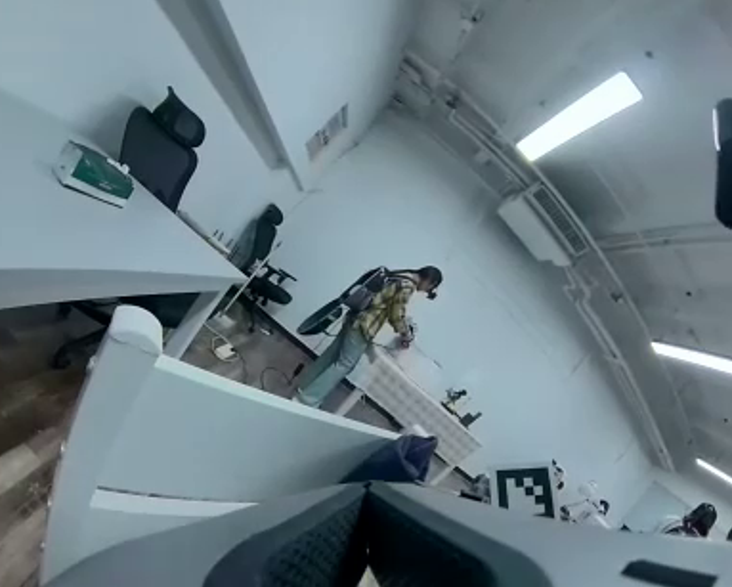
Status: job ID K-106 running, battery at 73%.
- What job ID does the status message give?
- Job ID K-106
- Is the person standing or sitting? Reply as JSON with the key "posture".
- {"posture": "standing"}
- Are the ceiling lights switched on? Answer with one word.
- Yes
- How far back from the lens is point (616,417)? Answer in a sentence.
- Relative to the camera, point (616,417) sits at a depth of 11.2 ft.
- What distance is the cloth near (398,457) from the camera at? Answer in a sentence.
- The camera sees the cloth near (398,457) at a depth of 0.8 ft.
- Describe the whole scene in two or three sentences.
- This is a tilted, wide-angle view of a white-walled office or workshop with long ceiling lights. A person in a plaid shirt stands working at a table by the wall. Dark office chairs and a pale desk are on the left, and a black-and-white square marker is near the bottom right.
